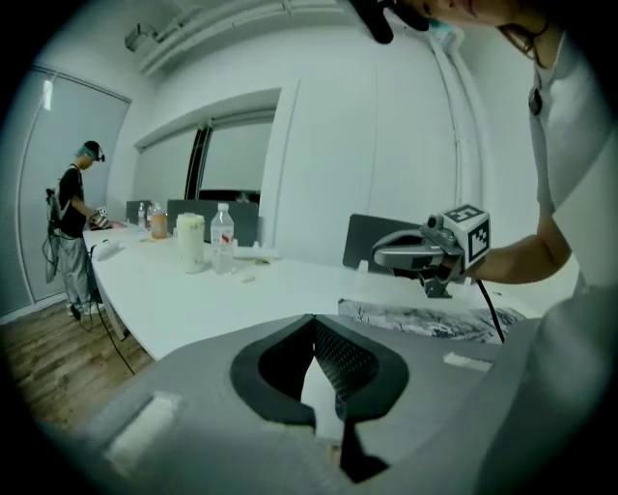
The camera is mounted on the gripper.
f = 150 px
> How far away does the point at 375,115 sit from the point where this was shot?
59.8 cm
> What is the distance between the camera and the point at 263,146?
87.7 cm
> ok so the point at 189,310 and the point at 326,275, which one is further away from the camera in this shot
the point at 326,275
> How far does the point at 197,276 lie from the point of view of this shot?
37.7 cm
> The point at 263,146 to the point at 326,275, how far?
94.7 cm
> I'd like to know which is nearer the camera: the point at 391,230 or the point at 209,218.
the point at 391,230
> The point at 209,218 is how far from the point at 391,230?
92.9 cm
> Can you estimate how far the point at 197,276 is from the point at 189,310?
17.1 cm
